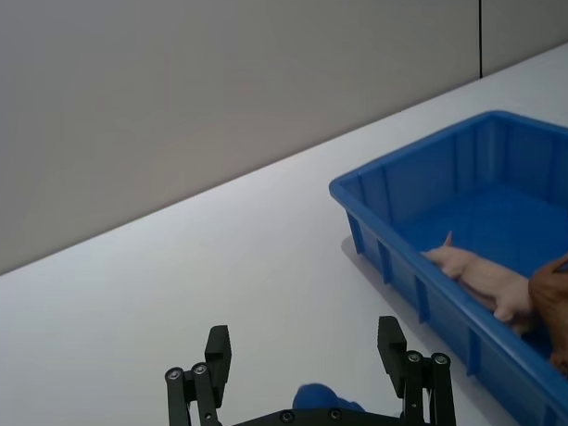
[request] If I'm looking through this camera, how far away is point (525, 83)? Report lengths in centimetres. A rough figure will do.
[reply] That's 52 centimetres.
[request] Give me the range from the camera to point (35, 179). Report lengths in centimetres. A rough figure will do.
[reply] It's 46 centimetres away.
[request] Would you say point (315, 317) is behind point (233, 124), depth-wise, from the camera's view?
[reply] no
[request] For point (492, 172) and point (259, 223), which is farther from the camera?
[reply] Point (259, 223) is further.
[request] what depth is point (22, 287) at
Report lengths in centimetres. A rough figure will do.
[reply] I'd estimate 43 centimetres.
